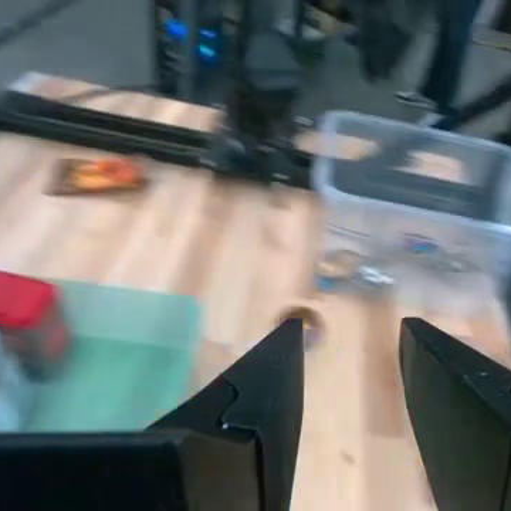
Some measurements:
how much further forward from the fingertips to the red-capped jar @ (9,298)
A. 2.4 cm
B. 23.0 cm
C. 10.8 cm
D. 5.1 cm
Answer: B.
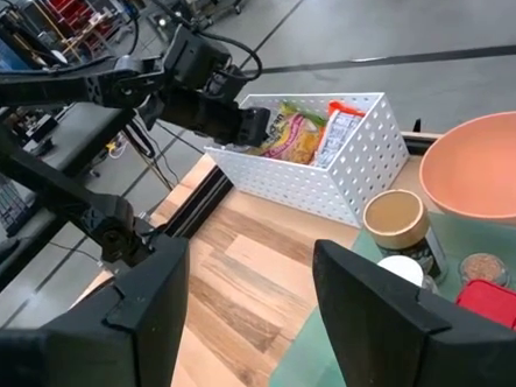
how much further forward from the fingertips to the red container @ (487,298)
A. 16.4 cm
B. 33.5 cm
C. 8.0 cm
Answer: A.
